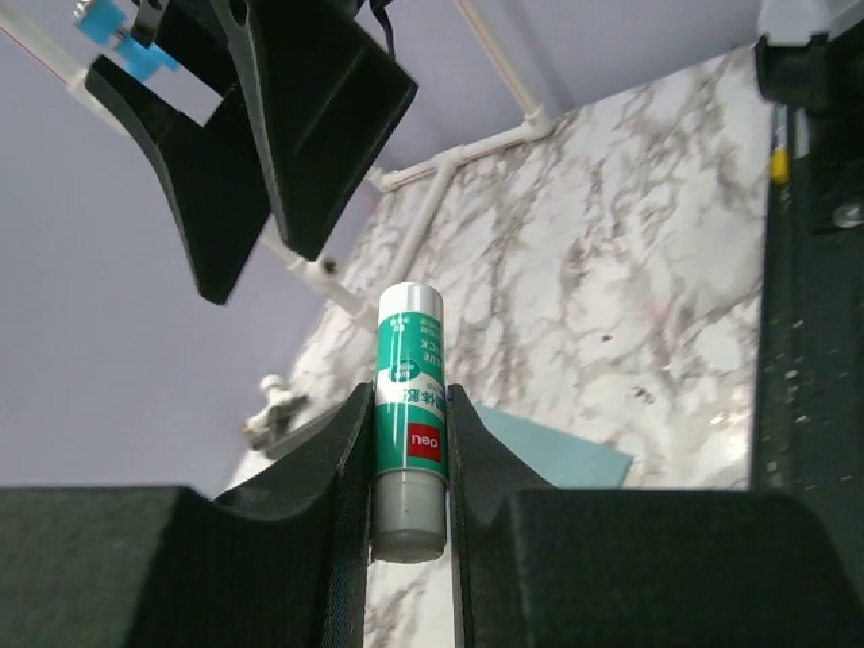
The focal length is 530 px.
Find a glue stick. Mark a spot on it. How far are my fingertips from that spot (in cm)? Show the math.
Where the fingertips would meet: pixel (412, 397), depth ≈ 14.9 cm
Glue stick: pixel (412, 370), depth ≈ 13.7 cm
Forward = object depth − fingertip depth = 13.7 − 14.9 = -1.2 cm
Right of the fingertips ≈ 0.0 cm
Down from the fingertips ≈ -0.9 cm
Straight-line distance = √(forward² + right² + down²) = √((-1.2)² + 0.0² + (-0.9)²) = 1.5 cm
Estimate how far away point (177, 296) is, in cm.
79.0
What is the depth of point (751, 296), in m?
0.481
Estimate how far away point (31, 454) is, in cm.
64.3
